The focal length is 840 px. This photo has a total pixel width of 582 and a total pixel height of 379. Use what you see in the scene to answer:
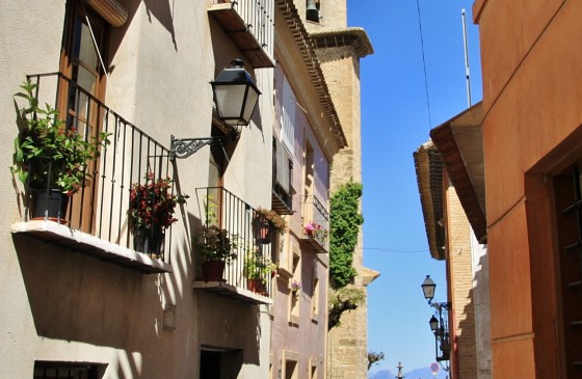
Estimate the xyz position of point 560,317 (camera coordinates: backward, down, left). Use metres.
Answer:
(-4.65, 0.70, -1.48)

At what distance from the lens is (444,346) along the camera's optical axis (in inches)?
1171

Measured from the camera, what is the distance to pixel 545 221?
4882 mm

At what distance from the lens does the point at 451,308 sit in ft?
79.5

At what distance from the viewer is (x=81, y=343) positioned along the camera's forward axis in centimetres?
638

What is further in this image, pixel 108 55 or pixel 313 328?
pixel 313 328

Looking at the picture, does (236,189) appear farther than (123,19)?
Yes

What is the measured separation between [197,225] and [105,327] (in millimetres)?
2530

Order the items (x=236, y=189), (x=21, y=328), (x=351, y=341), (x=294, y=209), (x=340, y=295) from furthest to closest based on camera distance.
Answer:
(x=351, y=341) → (x=340, y=295) → (x=294, y=209) → (x=236, y=189) → (x=21, y=328)

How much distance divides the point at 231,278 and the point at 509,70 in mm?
5070

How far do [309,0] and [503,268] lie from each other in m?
34.6

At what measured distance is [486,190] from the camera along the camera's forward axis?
6.20 m

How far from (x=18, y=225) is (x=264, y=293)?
5.63 metres

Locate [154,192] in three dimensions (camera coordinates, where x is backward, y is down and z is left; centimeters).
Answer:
(-718, 2, 117)

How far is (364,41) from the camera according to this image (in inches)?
1483

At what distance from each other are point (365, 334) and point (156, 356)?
2915 cm

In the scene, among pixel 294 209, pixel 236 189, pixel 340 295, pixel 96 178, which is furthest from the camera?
pixel 340 295

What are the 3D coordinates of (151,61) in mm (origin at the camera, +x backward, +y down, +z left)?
(-7918, -1215, 1328)

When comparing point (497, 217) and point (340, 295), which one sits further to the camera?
point (340, 295)

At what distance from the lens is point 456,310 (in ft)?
70.2

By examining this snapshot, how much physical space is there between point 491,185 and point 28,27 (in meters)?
3.46

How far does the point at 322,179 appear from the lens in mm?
24594

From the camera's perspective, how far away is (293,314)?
1891cm
